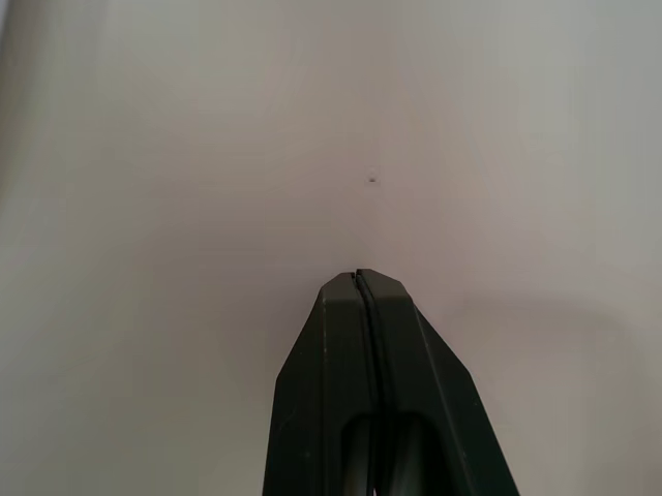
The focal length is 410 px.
From the viewpoint of this photo, point (372, 348) is 6.7 cm away.
Of point (336, 216) and point (373, 360), the one farther from the camera is point (336, 216).
Measured from the camera, point (411, 338) is 6.7 cm away.
The camera sees point (476, 402) at a depth of 6.0 cm.
The image puts point (380, 327) at a depth of 6.8 cm.
The depth at point (279, 416) is 5.8 cm.
